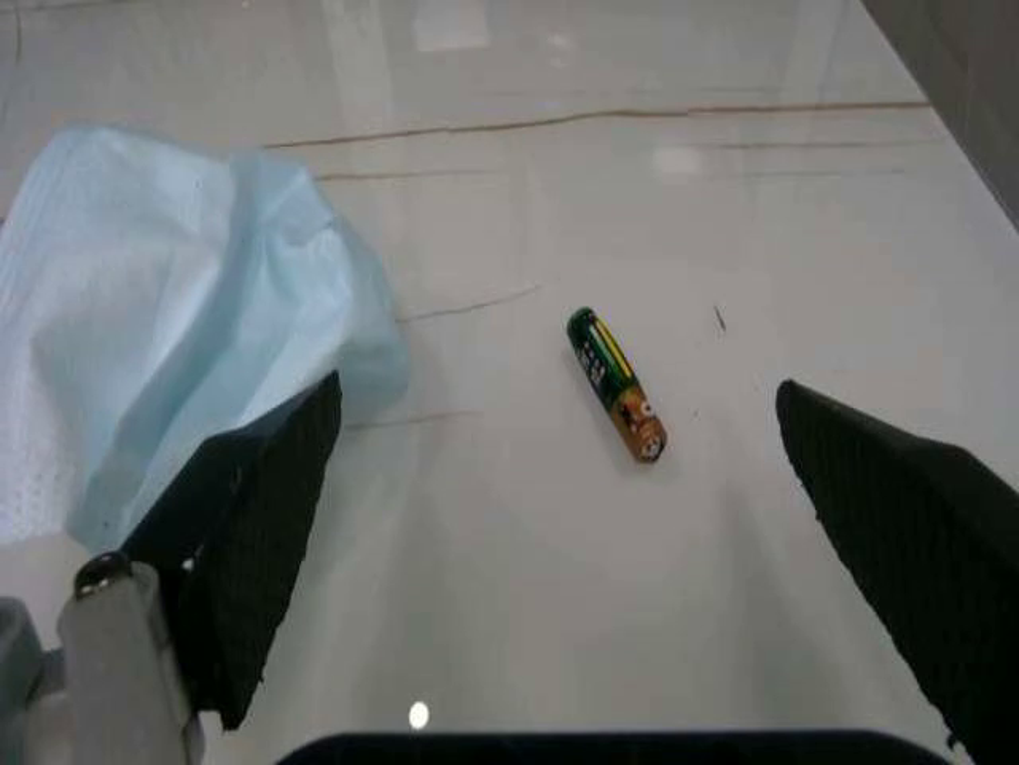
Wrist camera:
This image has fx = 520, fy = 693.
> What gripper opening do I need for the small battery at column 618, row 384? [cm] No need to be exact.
1 centimeter.
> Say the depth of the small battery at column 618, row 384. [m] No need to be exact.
0.15 meters.
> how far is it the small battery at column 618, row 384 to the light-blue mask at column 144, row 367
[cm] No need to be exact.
12 centimeters.
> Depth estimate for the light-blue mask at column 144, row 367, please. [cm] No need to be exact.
11 centimeters.
